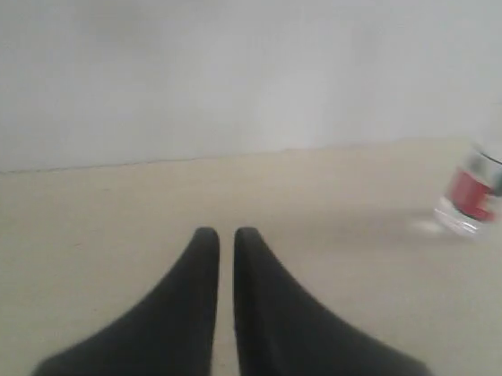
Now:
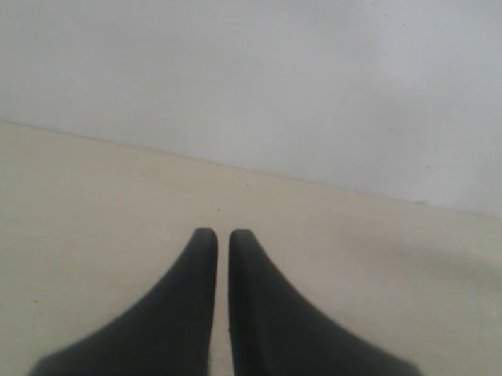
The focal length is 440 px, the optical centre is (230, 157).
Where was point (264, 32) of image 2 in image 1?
[96, 33]
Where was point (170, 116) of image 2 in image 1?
[5, 142]
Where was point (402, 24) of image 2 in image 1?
[257, 2]
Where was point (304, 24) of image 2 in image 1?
[143, 17]
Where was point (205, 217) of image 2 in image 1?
[72, 270]
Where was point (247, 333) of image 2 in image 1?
on the gripper
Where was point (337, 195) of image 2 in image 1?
[218, 184]
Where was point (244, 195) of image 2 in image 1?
[116, 219]
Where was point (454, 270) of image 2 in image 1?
[334, 254]
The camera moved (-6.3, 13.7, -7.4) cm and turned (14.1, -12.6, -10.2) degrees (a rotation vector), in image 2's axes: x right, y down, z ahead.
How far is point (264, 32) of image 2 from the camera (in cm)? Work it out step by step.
Same point in image 1: (96, 33)
Lens distortion: small
Without the rotation = (96, 33) rotated by (-14.1, 12.6, 10.2) degrees = (213, 135)
Parallax in y = 135 - 32 = 103 px
Pixels from centre = 135 - 157 = -22 px
Depth = (focal length × move down - pixels from centre × move ahead) / parallax = (440 × 13.7 - (-22) × (-7.4)) / 103 = (6028 - 162.8) / 103 = 5865.2 / 103 = 56.9 cm
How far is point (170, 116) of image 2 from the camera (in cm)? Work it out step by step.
Same point in image 1: (5, 142)
Lens distortion: small
Without the rotation = (5, 142) rotated by (-14.1, 12.6, 10.2) degrees = (111, 219)
Parallax in y = 219 - 116 = 103 px
Pixels from centre = 219 - 157 = 62 px
Depth = (focal length × move down - pixels from centre × move ahead) / parallax = (440 × 13.7 - 62 × (-7.4)) / 103 = (6028 - (-458.8)) / 103 = 6486.8 / 103 = 63.0 cm
